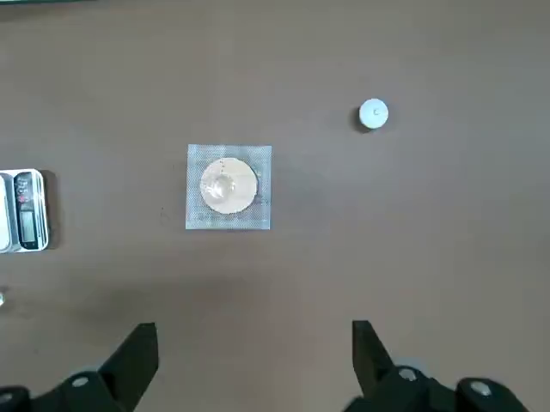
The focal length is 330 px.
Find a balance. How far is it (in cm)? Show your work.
Position in the image: (23, 219)
Edge pixels: (24, 169), (24, 251)
Size in pixels = 251 − 169 = 82 px
True size ≈ 14.9 cm
Depth = focal length × true size / size in pixels = 330 × 14.9 / 82 = 60.0 cm
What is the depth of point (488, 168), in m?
0.626
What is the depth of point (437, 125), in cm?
62.1
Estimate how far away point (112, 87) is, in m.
0.610
